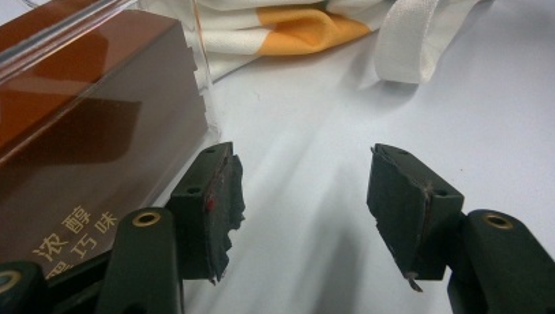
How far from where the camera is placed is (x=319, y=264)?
11.0cm

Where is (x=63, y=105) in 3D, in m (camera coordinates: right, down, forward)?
(-0.052, -0.012, 0.071)

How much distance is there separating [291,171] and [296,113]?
0.117 feet

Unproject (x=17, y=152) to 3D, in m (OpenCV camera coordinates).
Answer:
(-0.058, -0.001, 0.064)

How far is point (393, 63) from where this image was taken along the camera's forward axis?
15.0 centimetres

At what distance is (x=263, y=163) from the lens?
136mm

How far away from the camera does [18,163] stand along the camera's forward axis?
0.065 m

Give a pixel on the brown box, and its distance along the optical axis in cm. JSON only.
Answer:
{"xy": [68, 130], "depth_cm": 7.4}

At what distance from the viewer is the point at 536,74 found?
0.181m

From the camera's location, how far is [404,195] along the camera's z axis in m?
0.077

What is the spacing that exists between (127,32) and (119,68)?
0.016m

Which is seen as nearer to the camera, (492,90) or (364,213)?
(364,213)

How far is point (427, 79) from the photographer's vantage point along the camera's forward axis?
157mm

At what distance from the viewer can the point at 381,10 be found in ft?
0.550

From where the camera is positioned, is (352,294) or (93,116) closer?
(93,116)

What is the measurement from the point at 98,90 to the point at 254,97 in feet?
0.300

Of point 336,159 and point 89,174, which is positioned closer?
point 89,174

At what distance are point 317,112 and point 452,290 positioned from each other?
10.5 centimetres
